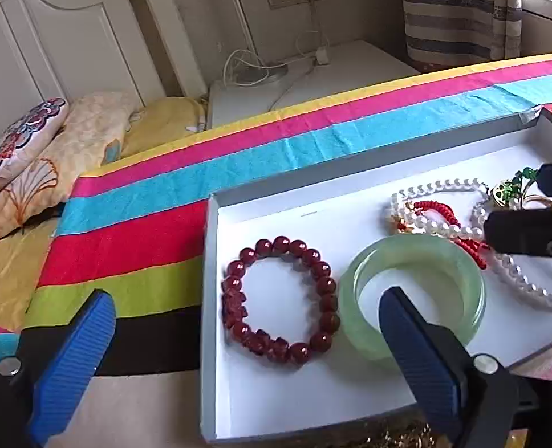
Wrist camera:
* **viewer distance to the surface at 169,291:** 230 millimetres
* **the surface at 265,185 z distance from camera:** 246 millimetres
* **proximity winner the surface at 161,7 vs the surface at 183,341:** the surface at 183,341
* **the surface at 212,186 camera distance:** 310 millimetres
